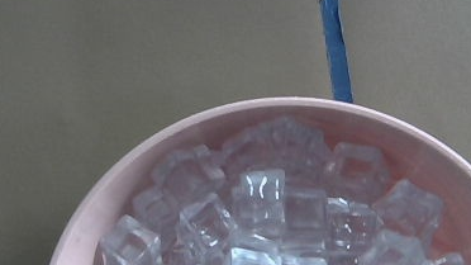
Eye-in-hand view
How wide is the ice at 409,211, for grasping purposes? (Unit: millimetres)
28
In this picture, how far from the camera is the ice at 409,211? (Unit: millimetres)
270
